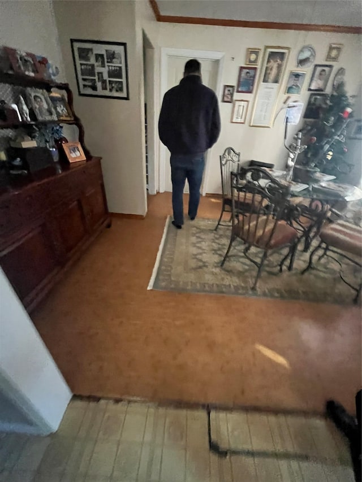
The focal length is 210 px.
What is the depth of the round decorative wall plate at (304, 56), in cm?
250.6
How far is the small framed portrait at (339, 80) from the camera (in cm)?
258.0
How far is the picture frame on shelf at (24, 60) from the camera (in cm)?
135.0
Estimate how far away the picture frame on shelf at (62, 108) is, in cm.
172.9
